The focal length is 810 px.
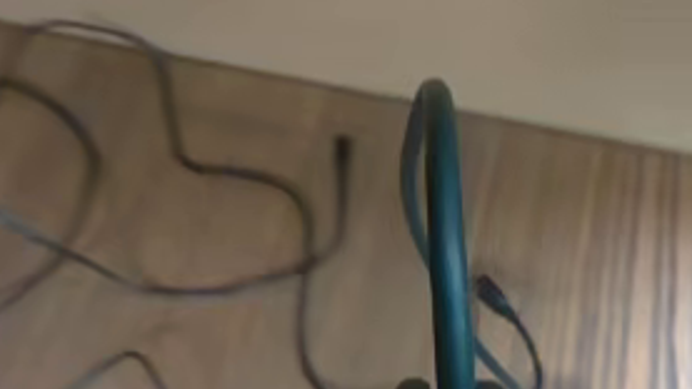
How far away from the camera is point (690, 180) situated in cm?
50.3

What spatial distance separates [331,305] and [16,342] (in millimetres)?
191

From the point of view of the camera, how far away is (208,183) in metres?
0.55

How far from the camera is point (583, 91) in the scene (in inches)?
18.85

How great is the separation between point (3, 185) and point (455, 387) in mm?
538

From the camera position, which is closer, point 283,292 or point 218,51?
point 283,292

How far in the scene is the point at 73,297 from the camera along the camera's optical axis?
21.04 inches

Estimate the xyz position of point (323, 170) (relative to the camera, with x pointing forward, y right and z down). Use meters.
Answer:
(0.543, -0.013, -0.016)

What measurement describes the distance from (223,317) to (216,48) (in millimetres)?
184

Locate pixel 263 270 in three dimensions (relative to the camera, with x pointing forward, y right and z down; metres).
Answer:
(0.523, -0.049, 0.046)

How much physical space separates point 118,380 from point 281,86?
21.4 centimetres

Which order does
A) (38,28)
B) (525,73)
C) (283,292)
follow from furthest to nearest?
(38,28), (283,292), (525,73)

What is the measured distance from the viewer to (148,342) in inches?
20.32

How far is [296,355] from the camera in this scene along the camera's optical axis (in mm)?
500

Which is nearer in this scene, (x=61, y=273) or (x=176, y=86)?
(x=61, y=273)

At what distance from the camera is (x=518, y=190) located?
51.8 cm

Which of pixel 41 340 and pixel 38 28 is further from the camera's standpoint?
pixel 38 28

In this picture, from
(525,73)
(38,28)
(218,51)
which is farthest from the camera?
(38,28)

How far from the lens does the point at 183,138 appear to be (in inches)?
22.31

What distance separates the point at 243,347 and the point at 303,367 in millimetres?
39

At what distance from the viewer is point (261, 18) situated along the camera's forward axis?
1.685ft

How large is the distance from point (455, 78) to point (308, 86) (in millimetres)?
113

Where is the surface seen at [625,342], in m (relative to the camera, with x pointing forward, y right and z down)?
(0.473, 0.167, 0.089)
